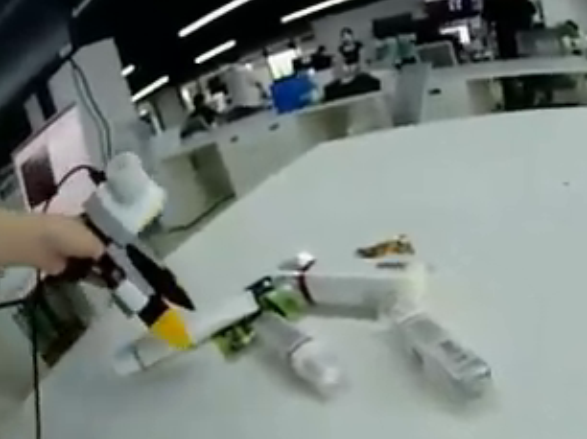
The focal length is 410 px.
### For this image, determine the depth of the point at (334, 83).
Approximately 284.0 centimeters

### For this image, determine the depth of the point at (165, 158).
Approximately 383.9 centimeters

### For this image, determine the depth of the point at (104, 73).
Approximately 453.4 centimeters

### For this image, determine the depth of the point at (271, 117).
Approximately 314.5 centimeters

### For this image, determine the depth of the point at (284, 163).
Approximately 295.9 centimeters

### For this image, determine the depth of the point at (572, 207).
Approximately 41.4 centimeters

